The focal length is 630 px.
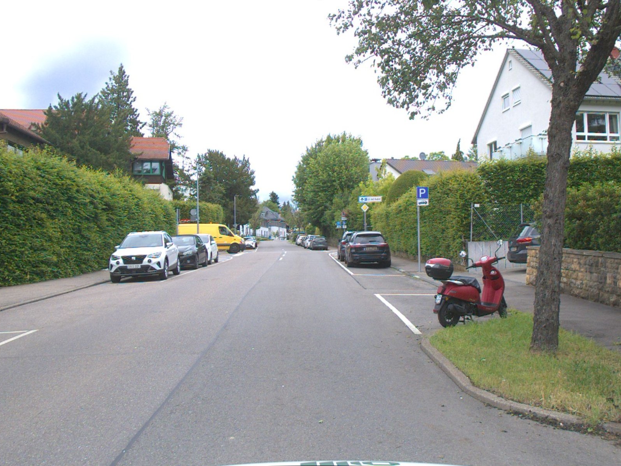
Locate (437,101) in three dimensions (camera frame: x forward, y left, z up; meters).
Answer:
(9.63, -1.96, 1.94)

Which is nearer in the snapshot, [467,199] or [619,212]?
[619,212]

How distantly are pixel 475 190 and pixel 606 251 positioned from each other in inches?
404

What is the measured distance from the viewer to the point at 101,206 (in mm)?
25147

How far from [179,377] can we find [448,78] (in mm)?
5780

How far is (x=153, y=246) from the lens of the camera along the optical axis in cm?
2009

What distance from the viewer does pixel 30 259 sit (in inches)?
748

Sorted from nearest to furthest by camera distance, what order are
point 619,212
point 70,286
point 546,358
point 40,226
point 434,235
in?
point 546,358
point 619,212
point 70,286
point 40,226
point 434,235

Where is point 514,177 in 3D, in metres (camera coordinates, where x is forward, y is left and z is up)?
(22.53, -7.37, 1.91)

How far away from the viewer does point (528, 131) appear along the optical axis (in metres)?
39.6

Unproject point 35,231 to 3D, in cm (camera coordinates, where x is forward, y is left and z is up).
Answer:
(1979, 864, 5)

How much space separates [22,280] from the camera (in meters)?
18.9

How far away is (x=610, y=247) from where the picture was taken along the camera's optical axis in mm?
12143

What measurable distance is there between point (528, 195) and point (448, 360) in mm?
16526

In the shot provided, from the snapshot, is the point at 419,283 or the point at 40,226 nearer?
the point at 419,283

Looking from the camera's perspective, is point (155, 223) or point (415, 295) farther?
point (155, 223)

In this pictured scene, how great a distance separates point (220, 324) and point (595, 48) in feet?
21.5

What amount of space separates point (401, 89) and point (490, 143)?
3650 centimetres

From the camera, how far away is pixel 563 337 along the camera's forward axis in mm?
8332

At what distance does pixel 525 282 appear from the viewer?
1632 centimetres

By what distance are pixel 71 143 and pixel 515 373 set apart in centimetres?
5158

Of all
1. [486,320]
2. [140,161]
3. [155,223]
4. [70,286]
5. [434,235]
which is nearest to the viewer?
[486,320]

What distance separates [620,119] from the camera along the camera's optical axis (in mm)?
36779
